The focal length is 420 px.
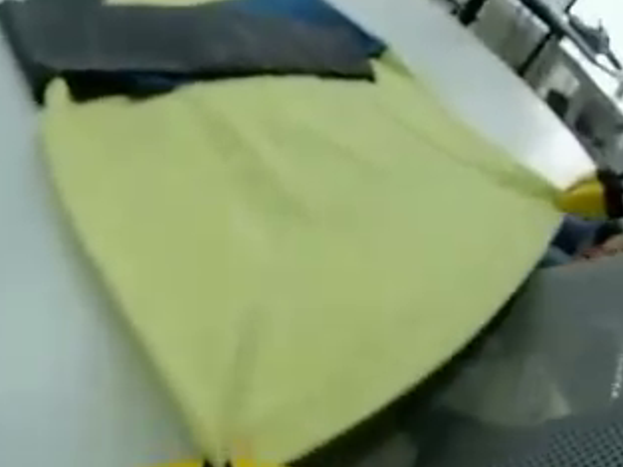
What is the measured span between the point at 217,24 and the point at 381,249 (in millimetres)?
228

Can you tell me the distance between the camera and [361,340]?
18.0cm

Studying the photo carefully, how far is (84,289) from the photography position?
155mm

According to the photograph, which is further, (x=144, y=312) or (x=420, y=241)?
(x=420, y=241)

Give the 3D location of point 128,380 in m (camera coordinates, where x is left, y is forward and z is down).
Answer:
(0.069, 0.143, 0.056)

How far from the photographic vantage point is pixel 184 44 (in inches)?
10.88

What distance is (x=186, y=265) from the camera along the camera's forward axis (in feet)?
0.57

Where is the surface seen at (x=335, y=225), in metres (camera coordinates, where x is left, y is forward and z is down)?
(-0.013, 0.223, -0.004)

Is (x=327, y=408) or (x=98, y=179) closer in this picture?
(x=327, y=408)

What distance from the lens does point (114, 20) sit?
0.884 ft

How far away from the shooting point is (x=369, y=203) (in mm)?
248

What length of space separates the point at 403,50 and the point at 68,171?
0.40 m

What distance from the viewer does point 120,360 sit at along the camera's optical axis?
0.15 metres

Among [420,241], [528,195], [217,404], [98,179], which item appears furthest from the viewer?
[528,195]

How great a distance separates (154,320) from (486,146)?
1.108ft

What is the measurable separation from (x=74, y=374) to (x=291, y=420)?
0.08 meters

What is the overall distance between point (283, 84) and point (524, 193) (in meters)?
0.22

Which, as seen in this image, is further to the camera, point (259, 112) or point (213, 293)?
point (259, 112)

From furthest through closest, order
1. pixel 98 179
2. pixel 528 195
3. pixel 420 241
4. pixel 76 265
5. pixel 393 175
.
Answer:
pixel 528 195
pixel 393 175
pixel 420 241
pixel 98 179
pixel 76 265

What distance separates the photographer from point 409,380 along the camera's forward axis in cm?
17.8

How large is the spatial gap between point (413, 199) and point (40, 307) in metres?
0.22

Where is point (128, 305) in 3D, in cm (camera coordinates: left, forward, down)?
(7.1, 15.3, 2.8)

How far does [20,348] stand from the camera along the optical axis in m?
0.13
